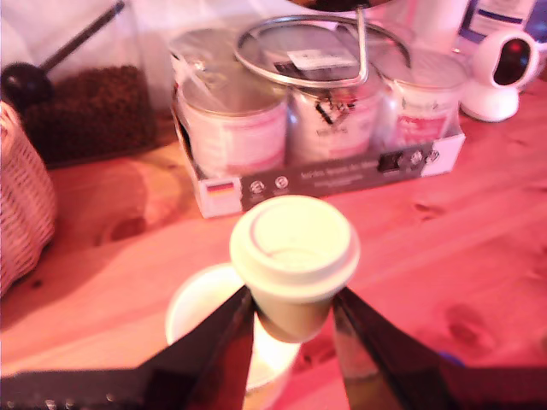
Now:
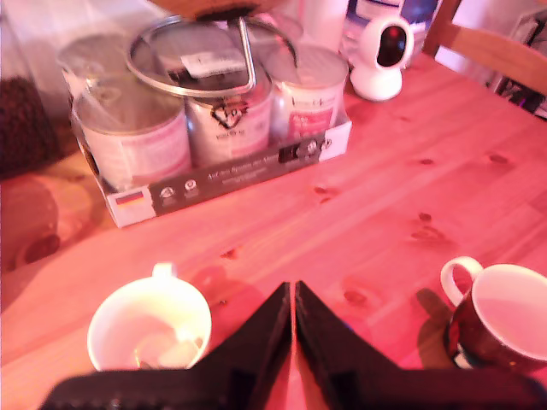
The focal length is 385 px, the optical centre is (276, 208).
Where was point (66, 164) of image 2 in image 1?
[161, 153]
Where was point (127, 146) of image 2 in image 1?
[227, 129]
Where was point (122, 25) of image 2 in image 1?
[231, 24]
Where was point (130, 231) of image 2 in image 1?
[214, 223]
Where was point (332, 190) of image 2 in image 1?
[436, 209]
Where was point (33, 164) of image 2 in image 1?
[131, 149]
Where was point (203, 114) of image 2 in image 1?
[307, 105]
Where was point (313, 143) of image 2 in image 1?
[418, 153]
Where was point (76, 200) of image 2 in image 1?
[166, 187]
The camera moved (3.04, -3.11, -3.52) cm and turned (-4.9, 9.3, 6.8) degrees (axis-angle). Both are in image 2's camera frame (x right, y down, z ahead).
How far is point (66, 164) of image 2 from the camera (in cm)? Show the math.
Same point in image 1: (161, 153)
Lens distortion: small
Corrected for the turn = (161, 153) rotated by (4.9, -9.3, -6.8) degrees = (78, 133)
Disparity in y = 133 - 164 = -31 px
Pixels from centre = 133 - 208 = -75 px
Depth = (focal length * move down - pixels from centre * move ahead) / disparity = (385 * (-3.11) - (-75) * (-3.52)) / (-31) = (-1197.35 - 264) / (-31) = -1461.35 / (-31) = 47.1 cm
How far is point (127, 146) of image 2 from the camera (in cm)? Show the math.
Same point in image 1: (227, 129)
Lens distortion: small
Corrected for the turn = (227, 129) rotated by (4.9, -9.3, -6.8) degrees = (148, 101)
Disparity in y = 101 - 146 = -45 px
Pixels from centre = 101 - 208 = -107 px
Depth = (focal length * move down - pixels from centre * move ahead) / disparity = (385 * (-3.11) - (-107) * (-3.52)) / (-45) = (-1197.35 - 376.64) / (-45) = -1573.99 / (-45) = 35.0 cm
